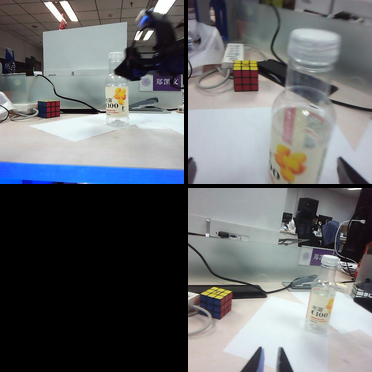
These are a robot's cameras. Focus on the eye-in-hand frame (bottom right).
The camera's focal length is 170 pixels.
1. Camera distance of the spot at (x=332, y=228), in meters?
~3.122 m
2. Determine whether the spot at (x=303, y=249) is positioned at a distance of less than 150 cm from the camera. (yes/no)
yes
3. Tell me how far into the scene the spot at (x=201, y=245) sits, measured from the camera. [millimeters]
~609 mm
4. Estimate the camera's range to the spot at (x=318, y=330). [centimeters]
~45.7 cm
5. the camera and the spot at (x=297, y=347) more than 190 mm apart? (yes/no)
yes
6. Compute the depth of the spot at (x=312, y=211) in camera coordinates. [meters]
~2.422 m
